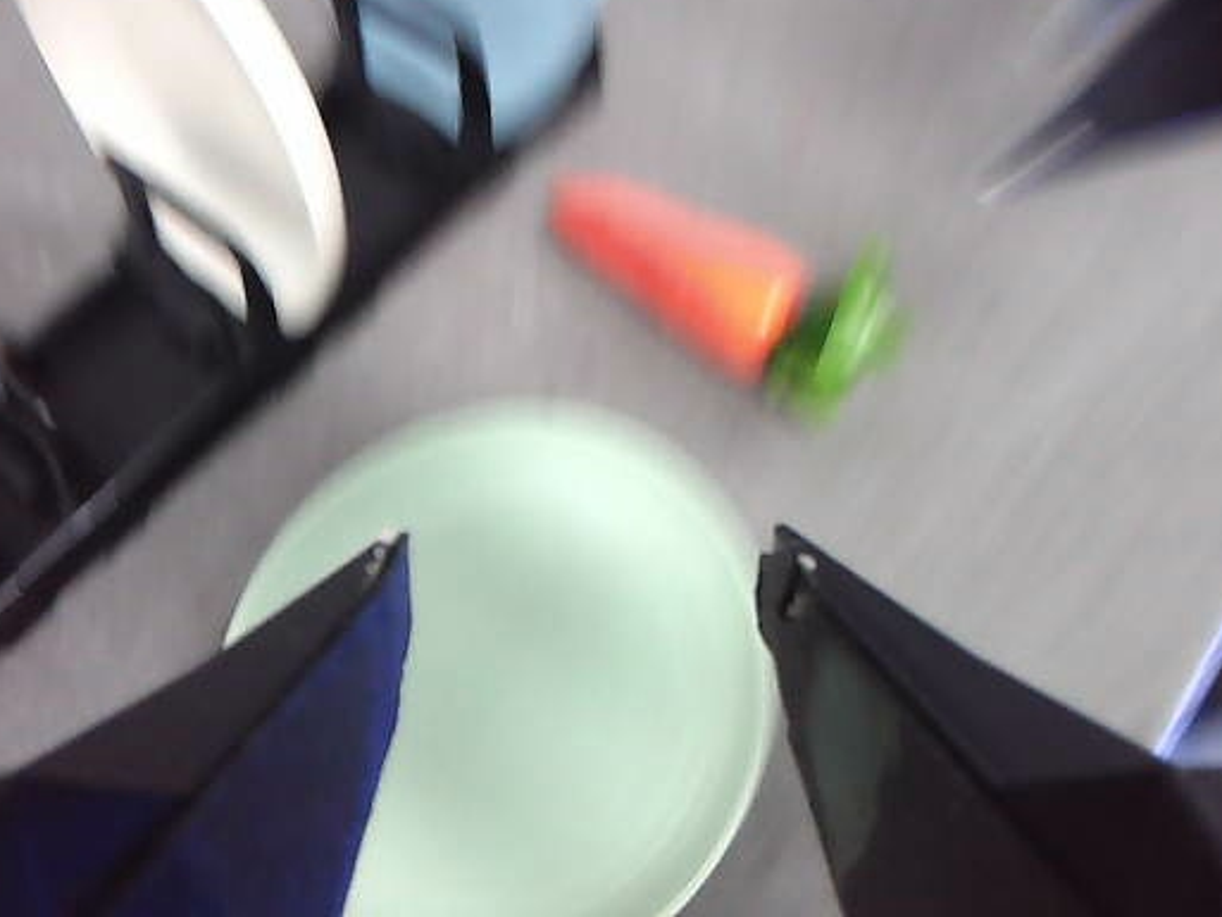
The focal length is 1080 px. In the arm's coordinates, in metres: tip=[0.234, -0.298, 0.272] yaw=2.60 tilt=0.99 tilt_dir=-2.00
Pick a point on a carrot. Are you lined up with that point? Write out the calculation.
Carrot: pixel (718, 279)
Spot straight below the gripper: (739, 910)
Error right in the picture ≈ 0.014 m
Error up in the picture ≈ 0.229 m
Picture right, in the arm's axes = (cos(yaw), sin(yaw)) = (cos(2.60), sin(2.60)) = (-0.857, 0.516)
Picture up, in the arm's axes = (-sin(yaw), cos(yaw)) = (-0.516, -0.857)
Move = error right × picture right + error up × picture up = 0.014 × (-0.857, 0.516) + 0.229 × (-0.516, -0.857) = (-0.130, -0.189) m
Target = tip + move = (0.234, -0.298) + (-0.130, -0.189) = (0.104, -0.487) m
Length of the move = √((-0.130)² + (-0.189)²) = 0.229 m
Lined up (within 0.02 m)? 0.229 ≥ 0.02, so no
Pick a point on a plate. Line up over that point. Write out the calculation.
Plate: pixel (584, 727)
Spot straight below the gripper: (739, 910)
Error right in the picture ≈ -0.049 m
Error up in the picture ≈ 0.059 m
Picture right, in the arm's axes = (cos(yaw), sin(yaw)) = (cos(2.60), sin(2.60)) = (-0.857, 0.516)
Picture up, in the arm's axes = (-sin(yaw), cos(yaw)) = (-0.516, -0.857)
Move = error right × picture right + error up × picture up = -0.049 × (-0.857, 0.516) + 0.059 × (-0.516, -0.857) = (0.012, -0.076) m
Target = tip + move = (0.234, -0.298) + (0.012, -0.076) = (0.246, -0.374) m
Length of the move = √(0.012² + (-0.076)²) = 0.077 m
Lined up to begin with (within 0.02 m)? 0.077 ≥ 0.02, so no
